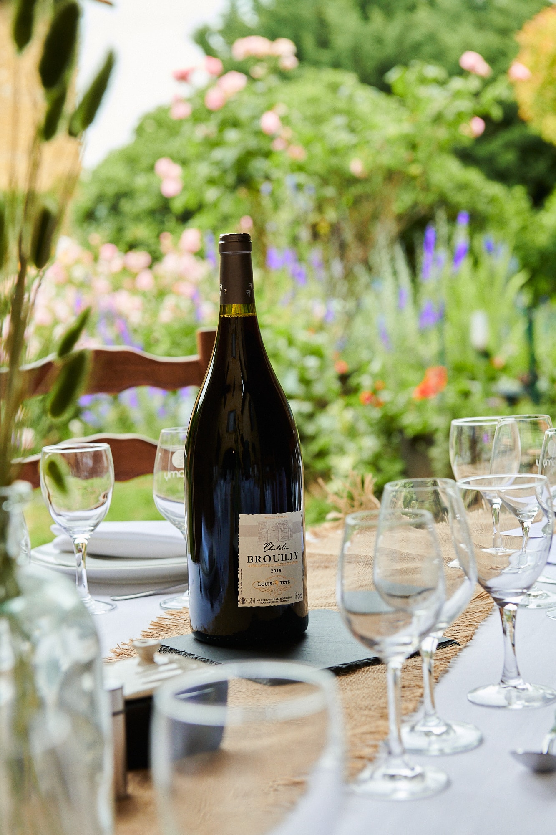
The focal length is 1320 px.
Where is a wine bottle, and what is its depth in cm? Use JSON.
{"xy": [245, 483], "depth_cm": 116.3}
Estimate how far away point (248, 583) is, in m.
1.107
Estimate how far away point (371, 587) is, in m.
0.923
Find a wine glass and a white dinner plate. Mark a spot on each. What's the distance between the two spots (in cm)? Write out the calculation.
Wine glass: at (391, 622), depth ~ 91.2 cm
White dinner plate: at (113, 567), depth ~ 133.7 cm
Offset in the image plane ~ 24.5 cm
Depth offset = 133.7 - 91.2 = 42.5 cm
Total distance = sqrt(offset in the image plane**2 + depth offset**2) = sqrt(24.5**2 + 42.5**2) = 49.1 cm
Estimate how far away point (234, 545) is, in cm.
111.7
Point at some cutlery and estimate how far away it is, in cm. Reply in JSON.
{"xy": [147, 593], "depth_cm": 130.3}
